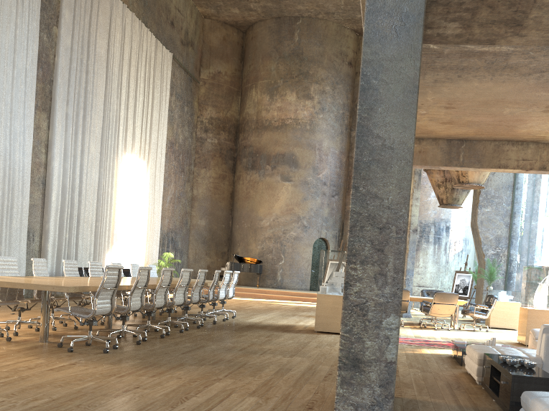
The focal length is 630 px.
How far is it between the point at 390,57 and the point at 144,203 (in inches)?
699

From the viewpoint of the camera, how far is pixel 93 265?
36.4ft

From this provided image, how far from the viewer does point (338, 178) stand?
2742 centimetres

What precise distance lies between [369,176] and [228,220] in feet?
78.0

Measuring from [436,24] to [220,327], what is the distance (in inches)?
281

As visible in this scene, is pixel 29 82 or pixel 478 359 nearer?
pixel 478 359

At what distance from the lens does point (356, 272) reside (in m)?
4.78

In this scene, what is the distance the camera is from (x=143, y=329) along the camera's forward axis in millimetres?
9943

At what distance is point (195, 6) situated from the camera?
88.5 ft

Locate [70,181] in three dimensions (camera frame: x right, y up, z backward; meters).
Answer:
(-5.30, 0.61, -16.70)

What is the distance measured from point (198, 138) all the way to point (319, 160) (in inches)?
208

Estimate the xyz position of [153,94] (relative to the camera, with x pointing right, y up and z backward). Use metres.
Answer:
(-4.11, 3.72, -22.26)

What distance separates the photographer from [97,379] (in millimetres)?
5532

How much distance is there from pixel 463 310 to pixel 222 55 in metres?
17.6

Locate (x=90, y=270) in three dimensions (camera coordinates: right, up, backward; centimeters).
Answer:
(-320, -113, -1099)

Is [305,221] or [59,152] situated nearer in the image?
[59,152]

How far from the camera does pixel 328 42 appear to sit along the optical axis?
27331mm

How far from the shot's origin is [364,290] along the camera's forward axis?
15.6ft

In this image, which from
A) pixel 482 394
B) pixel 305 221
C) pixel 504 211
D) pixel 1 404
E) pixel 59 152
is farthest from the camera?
pixel 305 221

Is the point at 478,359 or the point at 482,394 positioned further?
the point at 478,359

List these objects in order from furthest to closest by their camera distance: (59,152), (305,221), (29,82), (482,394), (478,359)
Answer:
(305,221)
(59,152)
(29,82)
(478,359)
(482,394)

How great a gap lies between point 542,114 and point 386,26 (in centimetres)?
621

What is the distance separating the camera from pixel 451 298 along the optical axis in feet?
46.3
